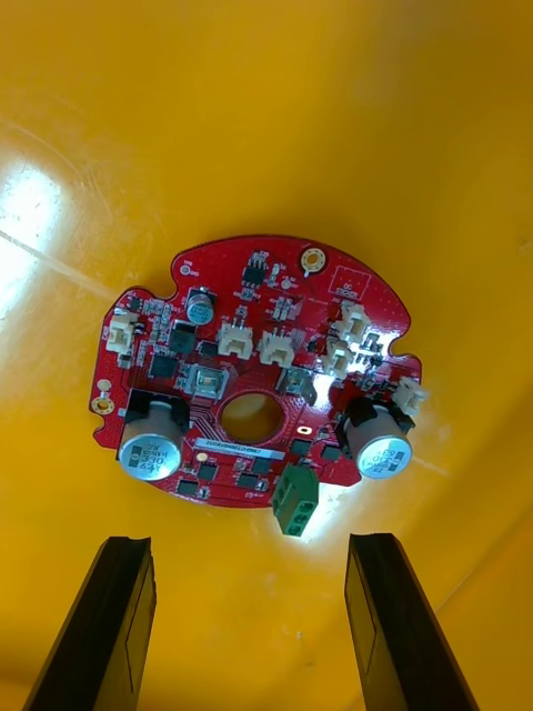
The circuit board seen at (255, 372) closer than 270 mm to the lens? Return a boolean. True
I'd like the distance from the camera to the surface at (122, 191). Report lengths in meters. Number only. 0.111
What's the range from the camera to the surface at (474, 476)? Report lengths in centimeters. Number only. 15.8
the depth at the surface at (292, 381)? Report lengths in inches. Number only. 4.9
